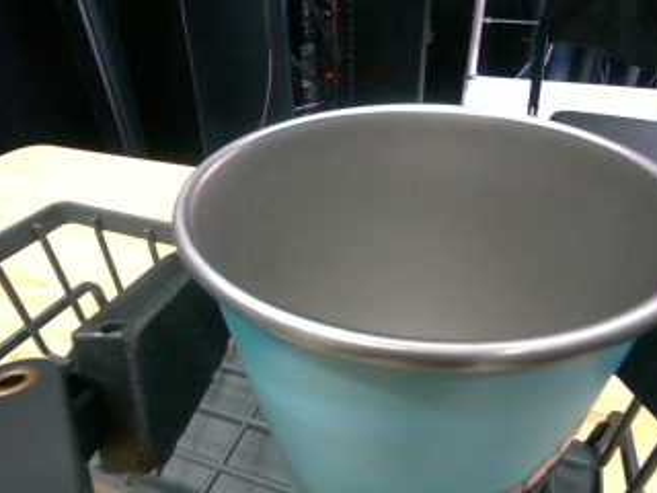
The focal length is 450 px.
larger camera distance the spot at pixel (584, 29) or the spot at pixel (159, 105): the spot at pixel (159, 105)
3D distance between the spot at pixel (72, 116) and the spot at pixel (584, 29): 4.4 feet
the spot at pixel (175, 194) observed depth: 1.4 feet
